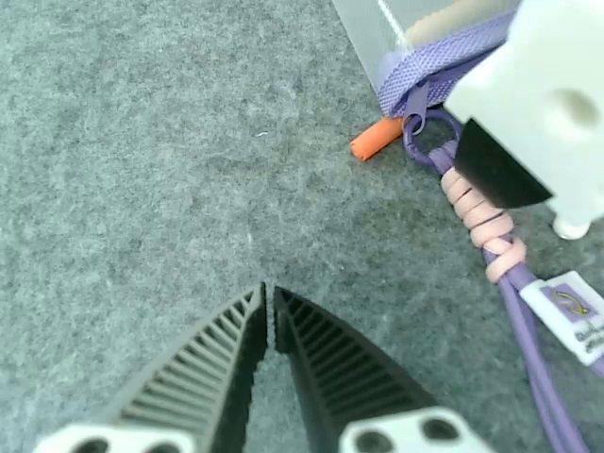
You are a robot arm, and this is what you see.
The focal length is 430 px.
Question: Where along the depth axis is the surface at (243, 314), counting from the camera?
Answer: 11.8 centimeters

Question: how far is it the surface at (243, 314) to the surface at (171, 363)
Answer: 2.7 centimeters

Question: Judge whether the surface at (171, 363) lies more than 15 centimeters away from the camera.
Answer: no

Question: nearer the camera? the surface at (439, 180) or the surface at (352, 436)
Answer: the surface at (352, 436)

Question: I'm trying to figure out if the surface at (212, 337) or the surface at (393, 409) is closer to the camera. Which?
Answer: the surface at (393, 409)

